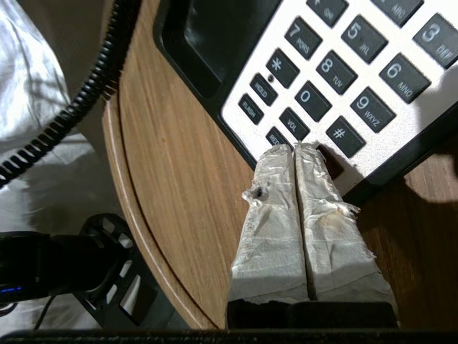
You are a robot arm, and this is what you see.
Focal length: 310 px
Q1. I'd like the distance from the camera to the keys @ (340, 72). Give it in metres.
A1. about 0.115 metres

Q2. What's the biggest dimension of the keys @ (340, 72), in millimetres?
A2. about 15 millimetres

